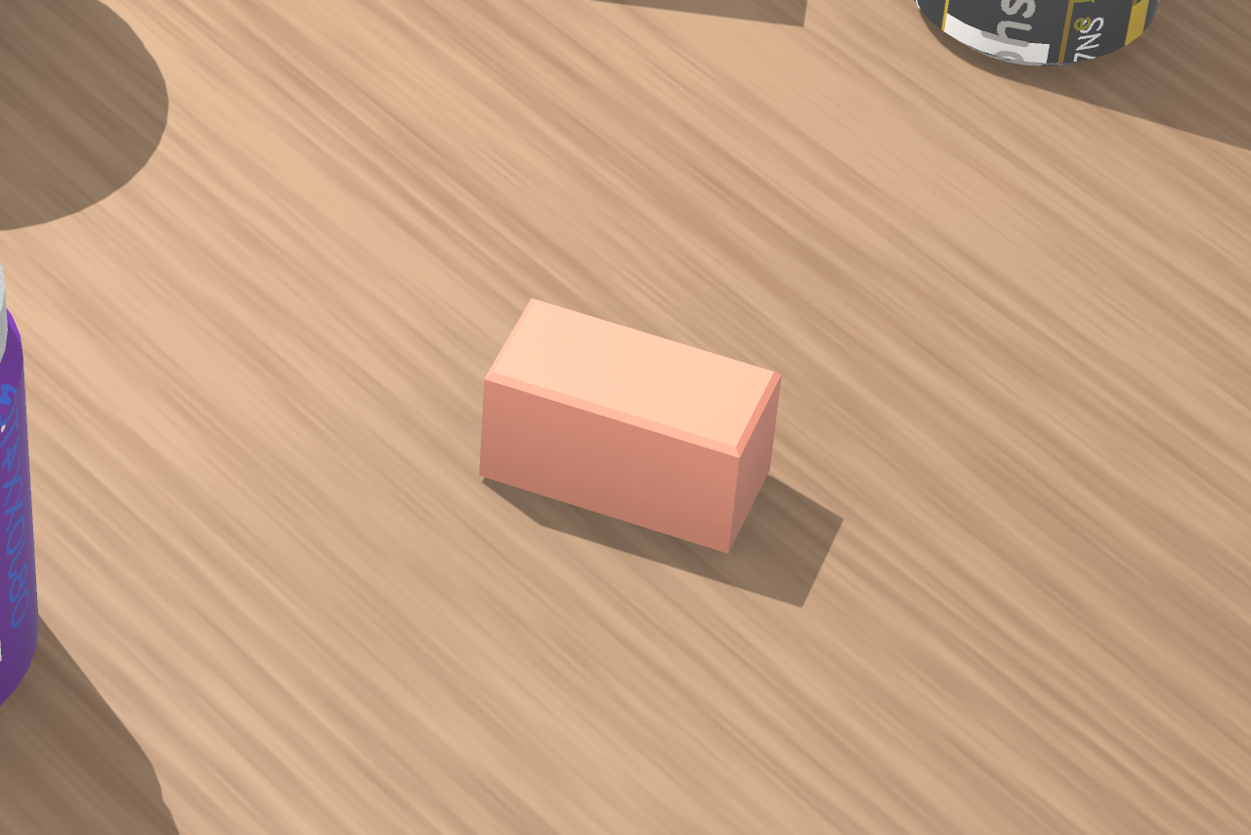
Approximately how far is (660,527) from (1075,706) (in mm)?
94

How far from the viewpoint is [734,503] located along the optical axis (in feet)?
2.731

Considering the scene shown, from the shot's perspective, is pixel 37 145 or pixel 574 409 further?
pixel 37 145

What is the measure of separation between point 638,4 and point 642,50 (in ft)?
0.056

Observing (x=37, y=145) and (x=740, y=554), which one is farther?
(x=37, y=145)

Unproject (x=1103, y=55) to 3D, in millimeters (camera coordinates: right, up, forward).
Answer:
(114, 87, 969)

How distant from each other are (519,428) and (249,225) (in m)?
0.102

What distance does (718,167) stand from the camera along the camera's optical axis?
93.1 cm

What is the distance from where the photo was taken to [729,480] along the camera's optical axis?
82.8cm

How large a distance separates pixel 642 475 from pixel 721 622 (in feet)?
0.113

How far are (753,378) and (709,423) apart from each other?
1.7 cm

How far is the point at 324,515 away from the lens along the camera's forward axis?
845 mm

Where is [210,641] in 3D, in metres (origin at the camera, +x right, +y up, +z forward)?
(-0.084, -0.045, 0.818)

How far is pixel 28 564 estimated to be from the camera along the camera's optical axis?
787mm

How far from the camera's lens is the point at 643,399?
83.1cm

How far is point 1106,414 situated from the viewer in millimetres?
882

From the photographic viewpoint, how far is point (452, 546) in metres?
0.841

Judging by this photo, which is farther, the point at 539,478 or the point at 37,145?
the point at 37,145

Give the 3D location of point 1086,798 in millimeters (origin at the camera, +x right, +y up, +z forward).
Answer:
(91, -76, 804)

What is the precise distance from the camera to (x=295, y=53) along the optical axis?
0.950 metres

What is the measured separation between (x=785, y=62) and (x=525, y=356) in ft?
0.501
